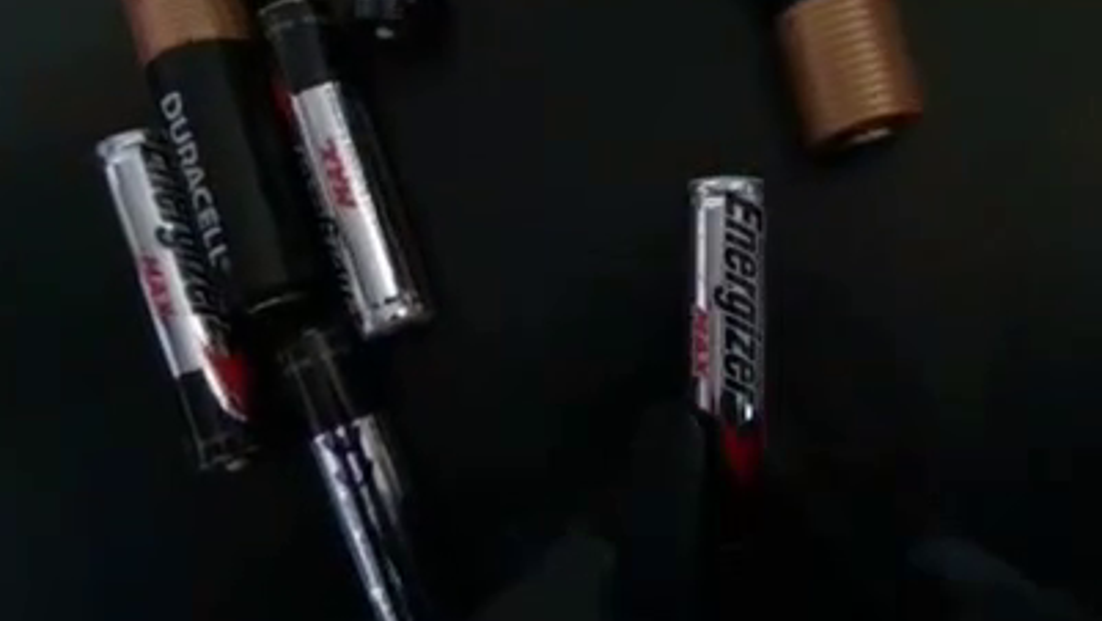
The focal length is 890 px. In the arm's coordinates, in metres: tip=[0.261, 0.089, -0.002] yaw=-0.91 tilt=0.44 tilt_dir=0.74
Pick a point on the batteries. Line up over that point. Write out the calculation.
Batteries: at (276, 201)
Spot straight below the gripper: (719, 443)
Error right in the image ≈ -0.054 m
Error up in the image ≈ 0.030 m
Image right, in the arm's axes = (cos(yaw), sin(yaw)) = (cos(-0.91), sin(-0.91)) = (0.614, -0.790)
Image up, in the arm's axes = (-sin(yaw), cos(yaw)) = (0.790, 0.614)
Move = error right × image right + error up × image up = -0.054 × (0.614, -0.790) + 0.030 × (0.790, 0.614) = (-0.009, 0.061) m
Target = tip + move = (0.261, 0.089) + (-0.009, 0.061) = (0.252, 0.150) m
Length of the move = √((-0.009)² + 0.061²) = 0.062 m
Lined up before moving (within 0.02 m)? 0.062 ≥ 0.02, so no
